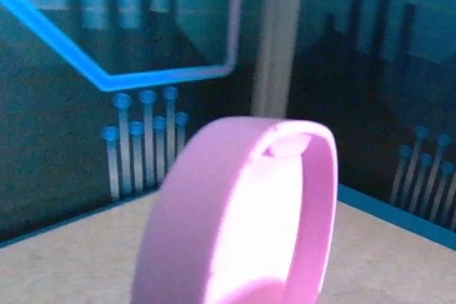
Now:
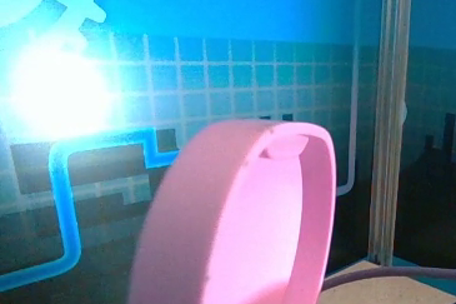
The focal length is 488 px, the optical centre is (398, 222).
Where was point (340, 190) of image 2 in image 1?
[217, 71]
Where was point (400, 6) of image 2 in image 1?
out of view
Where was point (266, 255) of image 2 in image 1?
moved
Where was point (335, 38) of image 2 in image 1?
out of view
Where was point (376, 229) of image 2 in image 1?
hidden
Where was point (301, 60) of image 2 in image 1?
out of view
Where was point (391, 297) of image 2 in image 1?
hidden
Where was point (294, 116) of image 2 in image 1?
out of view
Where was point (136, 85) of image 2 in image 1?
out of view
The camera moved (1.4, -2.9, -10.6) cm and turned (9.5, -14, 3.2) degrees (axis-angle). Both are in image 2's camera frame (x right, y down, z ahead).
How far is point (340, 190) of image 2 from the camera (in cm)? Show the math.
Match in image 1: (217, 71)
Lens distortion: small
Corrected for the turn = (217, 71) rotated by (-9.5, 14, -3.2) degrees = (342, 168)
Shift in y = 168 − 190 = -22 px
Pixels from centre = 168 − 222 = -54 px
Depth = (focal length × move down − pixels from centre × move ahead) / shift = (488 × (-2.9) − (-54) × (-10.6)) / (-22) = (-1415.2 − 572.4) / (-22) = -1987.6 / (-22) = 90.3 cm
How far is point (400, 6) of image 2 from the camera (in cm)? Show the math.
Match in image 1: out of view, so can't triangulate
Depth by eye ≈ 83.5 cm
